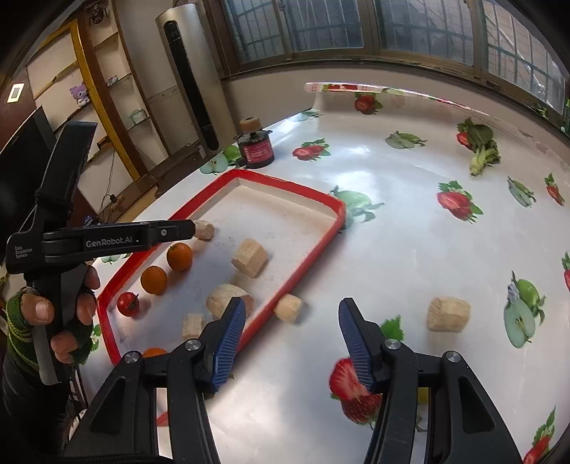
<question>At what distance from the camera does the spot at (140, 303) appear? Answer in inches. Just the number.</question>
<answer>8.9</answer>
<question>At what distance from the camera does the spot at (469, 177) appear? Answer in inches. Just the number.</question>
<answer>10.5</answer>
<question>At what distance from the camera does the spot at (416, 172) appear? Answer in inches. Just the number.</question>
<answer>11.5</answer>
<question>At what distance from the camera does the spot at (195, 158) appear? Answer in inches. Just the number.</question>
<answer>53.9</answer>
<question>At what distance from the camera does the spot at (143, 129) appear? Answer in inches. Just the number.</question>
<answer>56.5</answer>
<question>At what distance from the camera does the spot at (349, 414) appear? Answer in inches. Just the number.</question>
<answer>5.0</answer>
